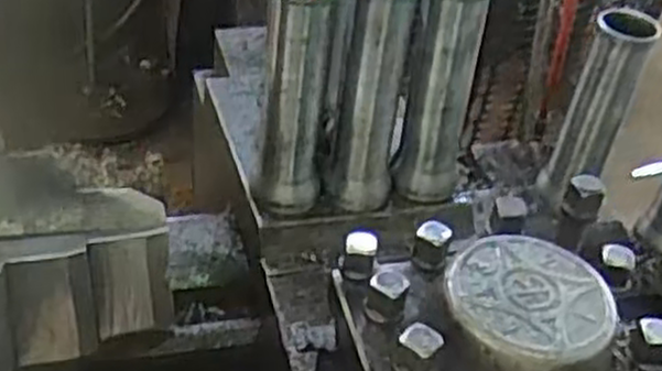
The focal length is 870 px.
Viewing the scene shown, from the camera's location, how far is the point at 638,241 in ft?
2.73

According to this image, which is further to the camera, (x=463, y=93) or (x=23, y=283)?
(x=463, y=93)

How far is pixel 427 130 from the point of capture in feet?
2.30

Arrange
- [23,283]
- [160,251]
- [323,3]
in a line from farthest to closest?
[323,3] > [160,251] > [23,283]

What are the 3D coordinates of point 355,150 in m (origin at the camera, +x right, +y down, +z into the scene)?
(0.019, -0.028, 0.689)

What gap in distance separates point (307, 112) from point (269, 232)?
0.10m

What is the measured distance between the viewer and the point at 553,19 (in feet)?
2.82

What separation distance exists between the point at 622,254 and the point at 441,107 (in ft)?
0.80

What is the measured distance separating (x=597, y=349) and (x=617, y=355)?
45mm

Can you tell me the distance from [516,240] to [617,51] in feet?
1.07

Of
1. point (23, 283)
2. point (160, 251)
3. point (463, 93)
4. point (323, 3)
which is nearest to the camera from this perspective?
point (23, 283)

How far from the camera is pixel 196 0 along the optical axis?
2.26 meters

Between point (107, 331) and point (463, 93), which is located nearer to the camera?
point (107, 331)

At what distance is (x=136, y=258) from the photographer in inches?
19.64

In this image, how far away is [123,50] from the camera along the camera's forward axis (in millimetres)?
2390

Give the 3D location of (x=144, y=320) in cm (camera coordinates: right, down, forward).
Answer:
(-10.9, 7.9, 50.7)

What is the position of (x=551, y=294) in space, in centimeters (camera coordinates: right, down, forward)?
(10.6, 5.3, 43.1)

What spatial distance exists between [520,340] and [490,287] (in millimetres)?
33

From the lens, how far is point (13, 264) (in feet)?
1.48

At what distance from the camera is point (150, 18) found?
2.42m

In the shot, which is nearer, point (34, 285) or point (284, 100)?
point (34, 285)

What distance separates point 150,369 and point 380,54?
32.6 centimetres

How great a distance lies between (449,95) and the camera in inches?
26.75
